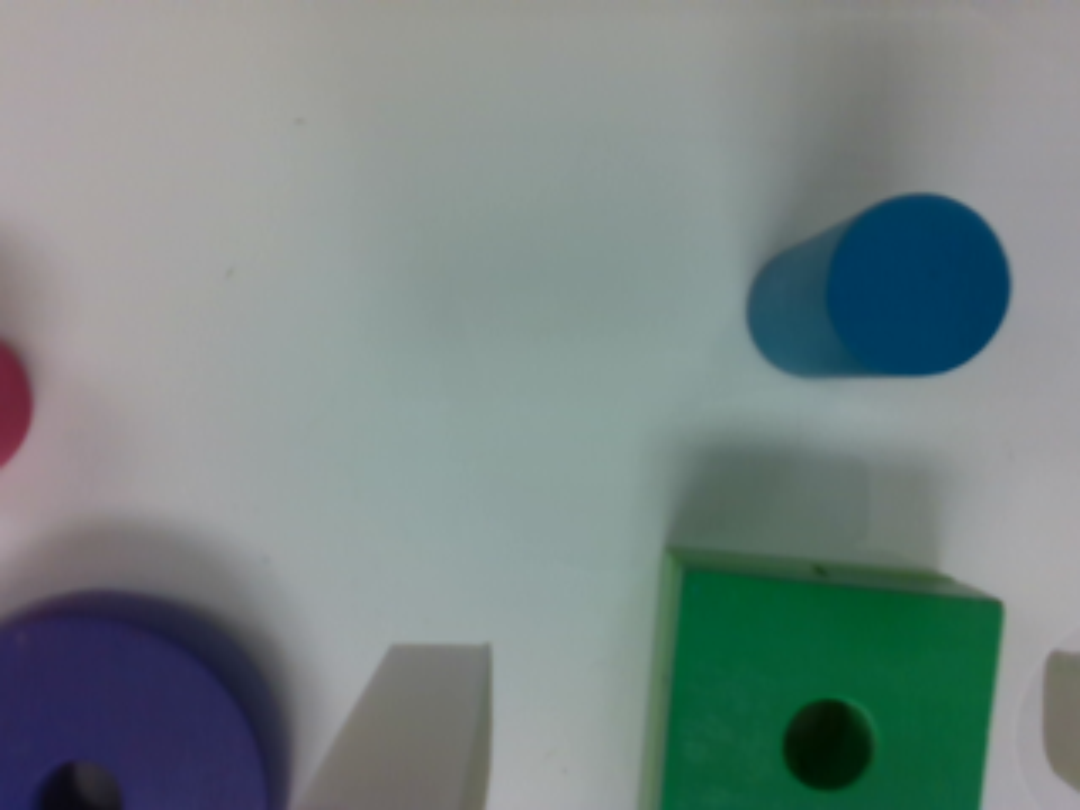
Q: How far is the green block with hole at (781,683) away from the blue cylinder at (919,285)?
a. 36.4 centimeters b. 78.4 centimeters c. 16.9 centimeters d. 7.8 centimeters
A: d
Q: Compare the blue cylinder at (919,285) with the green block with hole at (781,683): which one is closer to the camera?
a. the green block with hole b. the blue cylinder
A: b
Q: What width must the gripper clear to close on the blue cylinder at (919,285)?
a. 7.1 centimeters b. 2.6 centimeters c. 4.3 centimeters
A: b
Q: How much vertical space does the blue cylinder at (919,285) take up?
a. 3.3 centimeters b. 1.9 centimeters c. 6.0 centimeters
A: c
